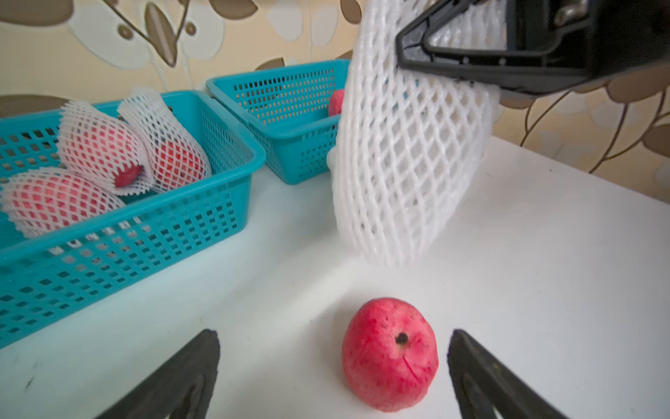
Prompt: Suppose the image is mirrored across its vertical midline. Is the teal basket near x=64, y=269 then right or left of centre?
Response: right

Prompt: Which way does the teal basket near x=64, y=269 travel if it's shoved inward, toward the photo's middle, right or left?
Response: right

